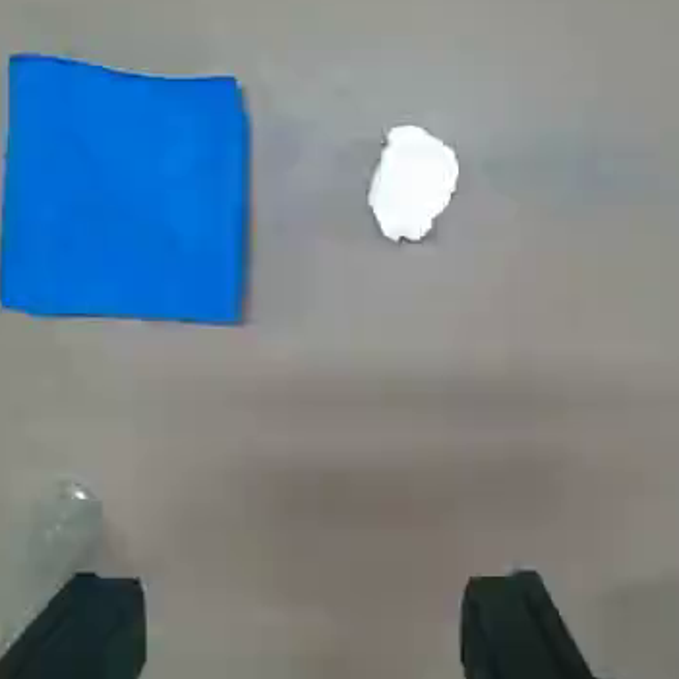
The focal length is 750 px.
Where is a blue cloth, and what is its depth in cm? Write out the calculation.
Pixel: (124, 188)
Edge pixels: (5, 183), (246, 195)
Size in pixels = √((246 − 5)² + (195 − 183)²) = 241 px
True size ≈ 18.1 cm
Depth = focal length × true size / size in pixels = 750 × 18.1 / 241 = 56.3 cm
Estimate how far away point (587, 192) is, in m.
0.58
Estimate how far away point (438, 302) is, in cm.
59.7
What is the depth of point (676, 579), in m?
0.63
